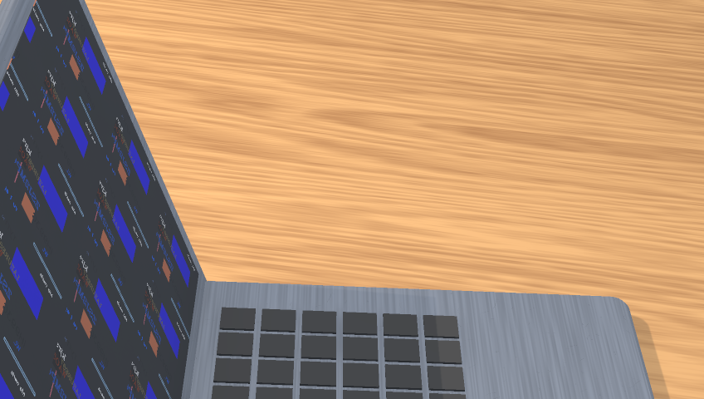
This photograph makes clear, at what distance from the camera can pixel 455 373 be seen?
0.66 m

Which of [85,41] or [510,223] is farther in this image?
[510,223]

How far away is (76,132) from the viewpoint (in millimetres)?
575

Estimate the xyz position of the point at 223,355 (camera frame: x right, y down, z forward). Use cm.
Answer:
(-5.8, 7.0, 66.1)

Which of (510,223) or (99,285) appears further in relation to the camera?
(510,223)

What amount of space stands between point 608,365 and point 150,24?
17.10 inches

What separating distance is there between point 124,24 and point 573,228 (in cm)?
34.9

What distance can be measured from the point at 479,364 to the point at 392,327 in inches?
1.80

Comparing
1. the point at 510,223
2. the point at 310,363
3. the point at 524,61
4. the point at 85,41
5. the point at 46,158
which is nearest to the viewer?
the point at 46,158

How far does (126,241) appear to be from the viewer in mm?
602

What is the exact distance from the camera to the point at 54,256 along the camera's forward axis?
1.697 feet

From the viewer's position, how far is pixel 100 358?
537 mm

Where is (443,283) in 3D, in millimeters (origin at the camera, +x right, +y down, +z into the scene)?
(46, 42, 738)

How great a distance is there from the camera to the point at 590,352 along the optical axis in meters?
0.68

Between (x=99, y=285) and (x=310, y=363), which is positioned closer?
(x=99, y=285)

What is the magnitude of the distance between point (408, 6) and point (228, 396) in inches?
17.58

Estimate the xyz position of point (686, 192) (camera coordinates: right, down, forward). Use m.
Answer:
(0.188, -0.004, 0.824)

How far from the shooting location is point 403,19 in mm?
995

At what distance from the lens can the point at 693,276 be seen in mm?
755

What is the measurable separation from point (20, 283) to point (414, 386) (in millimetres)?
223

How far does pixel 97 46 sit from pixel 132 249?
0.09m

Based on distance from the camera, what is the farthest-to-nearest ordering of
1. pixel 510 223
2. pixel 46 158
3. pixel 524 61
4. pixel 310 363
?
pixel 524 61
pixel 510 223
pixel 310 363
pixel 46 158

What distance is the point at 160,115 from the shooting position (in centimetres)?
86.6
